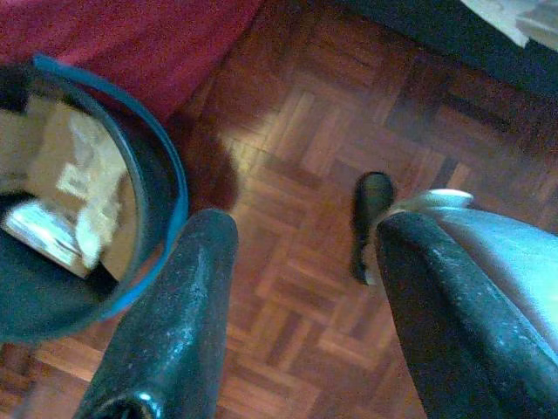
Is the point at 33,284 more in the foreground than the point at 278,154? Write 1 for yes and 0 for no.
1

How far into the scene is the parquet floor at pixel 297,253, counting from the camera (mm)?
654 mm.

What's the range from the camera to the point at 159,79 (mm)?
455 mm.

